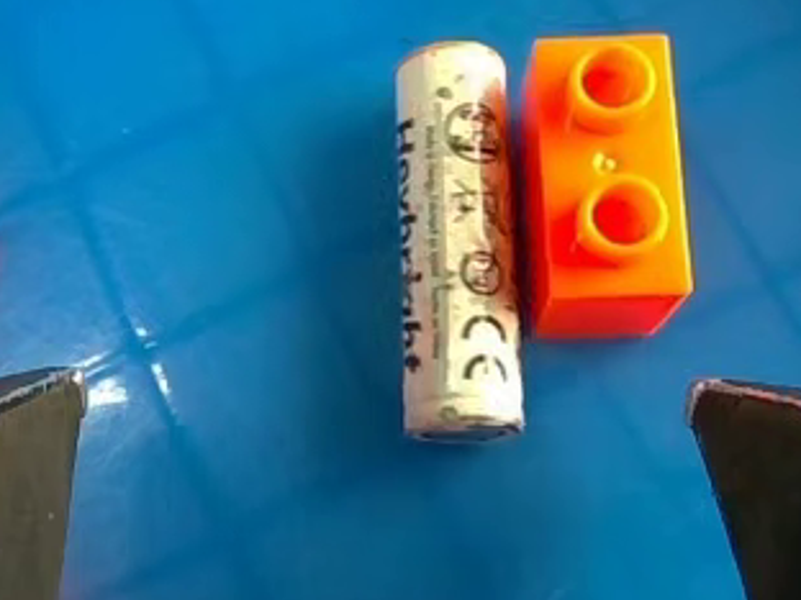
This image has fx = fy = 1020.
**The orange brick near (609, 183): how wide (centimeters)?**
2 centimeters.

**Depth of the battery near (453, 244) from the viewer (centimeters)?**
12 centimeters.

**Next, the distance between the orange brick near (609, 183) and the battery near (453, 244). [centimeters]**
2 centimeters.

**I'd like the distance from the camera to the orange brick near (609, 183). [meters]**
0.12 meters.

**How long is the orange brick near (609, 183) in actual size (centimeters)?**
4 centimeters.

